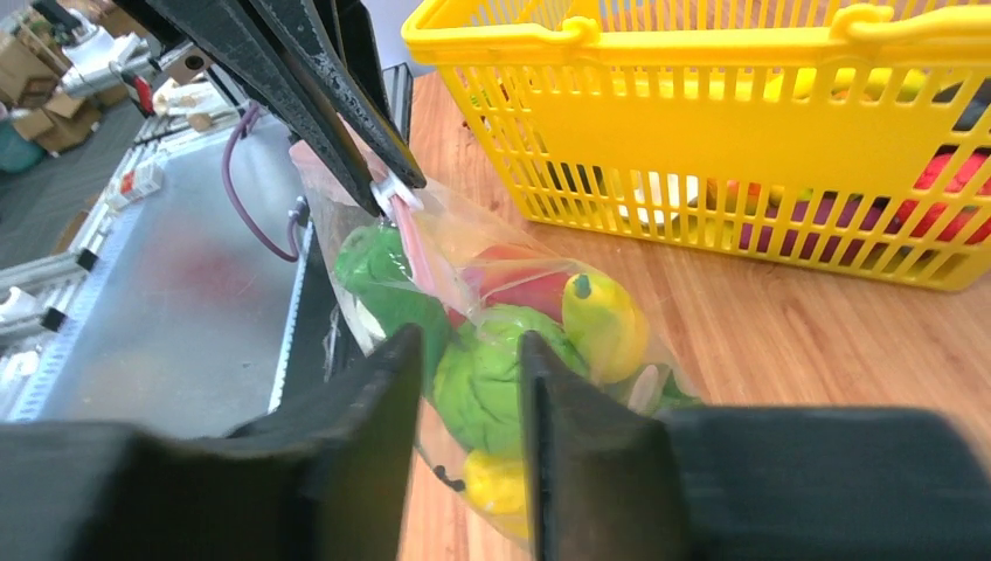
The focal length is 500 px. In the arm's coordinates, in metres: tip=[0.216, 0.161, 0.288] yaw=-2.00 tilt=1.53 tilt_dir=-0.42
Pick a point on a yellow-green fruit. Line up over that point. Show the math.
Yellow-green fruit: at (607, 332)
Going straight down, the gripper lands at: (576, 527)
Error right in the picture ≈ 0.040 m
Error up in the picture ≈ 0.028 m
Picture right, in the arm's axes = (cos(yaw), sin(yaw)) = (cos(-2.00), sin(-2.00)) = (-0.416, -0.909)
Picture up, in the arm's axes = (-sin(yaw), cos(yaw)) = (0.909, -0.416)
Move = error right · picture right + error up · picture up = 0.040 · (-0.416, -0.909) + 0.028 · (0.909, -0.416) = (0.009, -0.048) m
New position = tip + move = (0.216, 0.161) + (0.009, -0.048) = (0.225, 0.113) m
Length of the move = √(0.009² + (-0.048)²) = 0.049 m
Lined up to begin with (within 0.02 m)? 0.049 ≥ 0.02, so no
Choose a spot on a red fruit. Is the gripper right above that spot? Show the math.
Red fruit: at (941, 160)
Going straight down, the gripper lands at: (576, 527)
Error right in the picture ≈ 0.251 m
Error up in the picture ≈ 0.160 m
Picture right, in the arm's axes = (cos(yaw), sin(yaw)) = (cos(-2.00), sin(-2.00)) = (-0.416, -0.909)
Picture up, in the arm's axes = (-sin(yaw), cos(yaw)) = (0.909, -0.416)
Move = error right · picture right + error up · picture up = 0.251 · (-0.416, -0.909) + 0.160 · (0.909, -0.416) = (0.041, -0.295) m
New position = tip + move = (0.216, 0.161) + (0.041, -0.295) = (0.257, -0.134) m
Length of the move = √(0.041² + (-0.295)²) = 0.298 m
Lined up (within 0.02 m)? 0.298 ≥ 0.02, so no
